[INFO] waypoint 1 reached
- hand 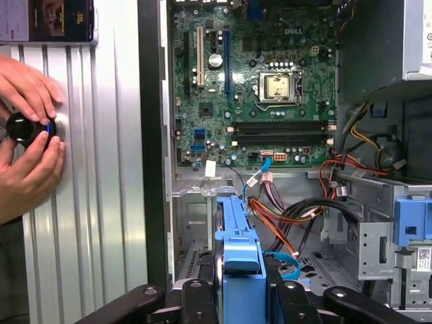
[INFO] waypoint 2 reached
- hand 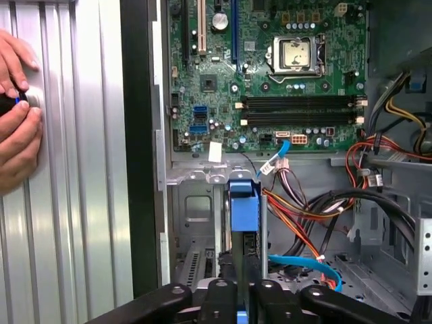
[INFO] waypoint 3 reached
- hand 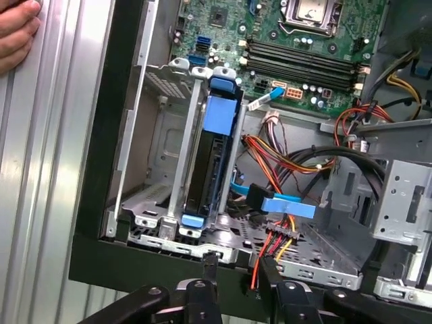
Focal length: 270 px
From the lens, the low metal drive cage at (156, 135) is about 36.4 cm away.
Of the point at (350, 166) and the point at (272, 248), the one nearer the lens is the point at (272, 248).
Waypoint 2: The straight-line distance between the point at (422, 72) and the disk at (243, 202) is 31.8 cm.
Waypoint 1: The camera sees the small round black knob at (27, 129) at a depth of 39.4 cm.
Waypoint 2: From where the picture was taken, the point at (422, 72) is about 34.4 cm away.
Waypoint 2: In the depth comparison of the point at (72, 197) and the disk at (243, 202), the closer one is the disk at (243, 202).
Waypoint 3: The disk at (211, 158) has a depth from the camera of 21.2 cm.
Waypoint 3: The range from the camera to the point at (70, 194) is 37.7 cm.
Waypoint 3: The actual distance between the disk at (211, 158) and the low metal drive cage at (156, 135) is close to 17.4 cm.
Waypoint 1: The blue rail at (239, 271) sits 12.8 cm from the camera.
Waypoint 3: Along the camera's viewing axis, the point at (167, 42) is 32.2 cm out.
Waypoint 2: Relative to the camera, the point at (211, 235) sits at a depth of 37.5 cm.
